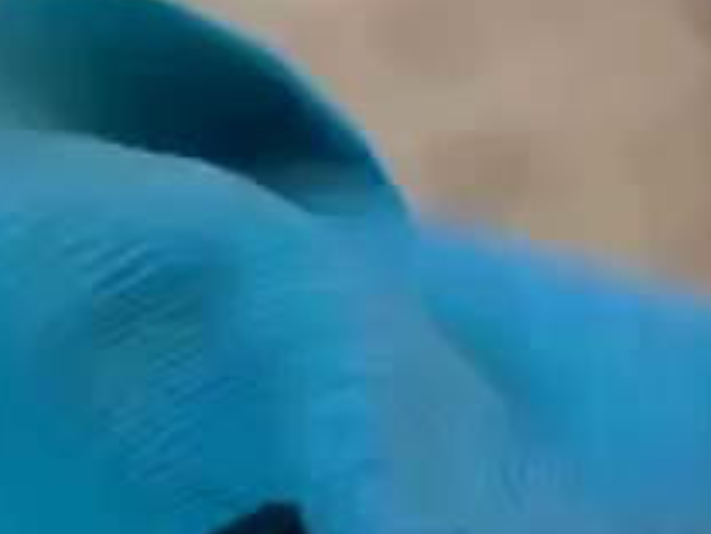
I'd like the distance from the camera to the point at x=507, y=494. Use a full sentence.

The picture puts the point at x=507, y=494 at a depth of 9.1 cm.

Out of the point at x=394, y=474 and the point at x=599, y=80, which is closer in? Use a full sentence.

From the camera's viewpoint, the closer of the point at x=394, y=474 and the point at x=599, y=80 is the point at x=394, y=474.

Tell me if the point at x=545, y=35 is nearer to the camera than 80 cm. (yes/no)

Yes.

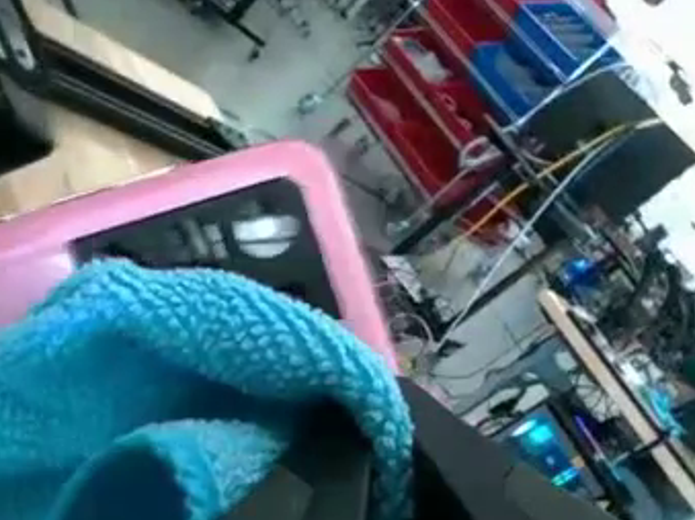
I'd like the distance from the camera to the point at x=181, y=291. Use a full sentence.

The picture puts the point at x=181, y=291 at a depth of 8.8 cm.

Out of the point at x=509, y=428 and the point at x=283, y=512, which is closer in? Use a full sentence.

From the camera's viewpoint, the closer of the point at x=509, y=428 and the point at x=283, y=512 is the point at x=283, y=512.

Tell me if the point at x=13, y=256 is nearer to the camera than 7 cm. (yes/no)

No.

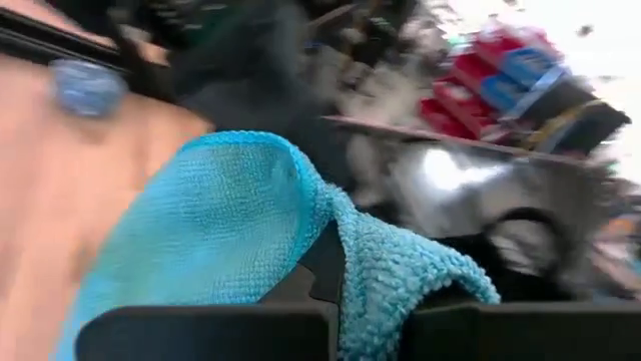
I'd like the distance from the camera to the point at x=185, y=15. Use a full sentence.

The picture puts the point at x=185, y=15 at a depth of 11.6 cm.

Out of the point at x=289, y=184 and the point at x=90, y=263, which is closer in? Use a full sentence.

From the camera's viewpoint, the closer of the point at x=289, y=184 and the point at x=90, y=263 is the point at x=289, y=184.

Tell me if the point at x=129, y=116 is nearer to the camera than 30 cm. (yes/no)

No.

